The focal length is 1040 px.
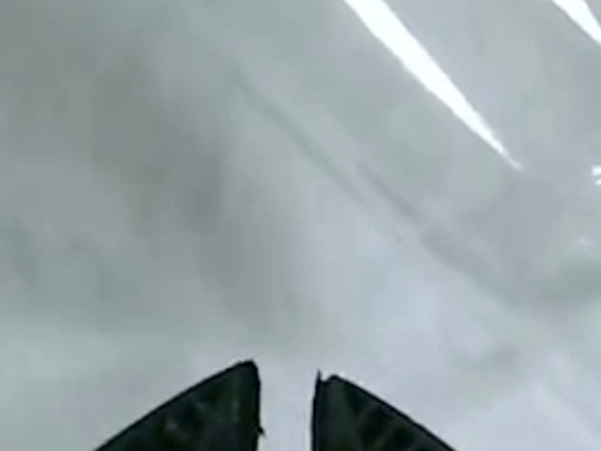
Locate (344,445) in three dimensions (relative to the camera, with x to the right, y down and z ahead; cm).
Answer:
(0.5, 2.5, 11.7)

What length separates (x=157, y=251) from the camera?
0.464 feet

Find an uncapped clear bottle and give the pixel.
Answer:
(503,44)

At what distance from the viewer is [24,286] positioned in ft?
0.470

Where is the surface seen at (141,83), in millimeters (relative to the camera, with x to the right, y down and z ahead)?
(-21, -18, 137)

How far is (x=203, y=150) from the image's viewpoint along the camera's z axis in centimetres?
13.8

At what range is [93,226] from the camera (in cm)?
14.1

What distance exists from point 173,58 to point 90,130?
0.015 metres

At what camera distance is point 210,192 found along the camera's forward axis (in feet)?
0.454

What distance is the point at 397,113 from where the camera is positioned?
5.18 inches

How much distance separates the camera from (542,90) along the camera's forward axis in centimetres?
13.0

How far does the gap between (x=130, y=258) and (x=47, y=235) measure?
0.037 ft

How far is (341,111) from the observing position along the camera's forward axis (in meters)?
0.133

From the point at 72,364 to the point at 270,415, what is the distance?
0.029 metres
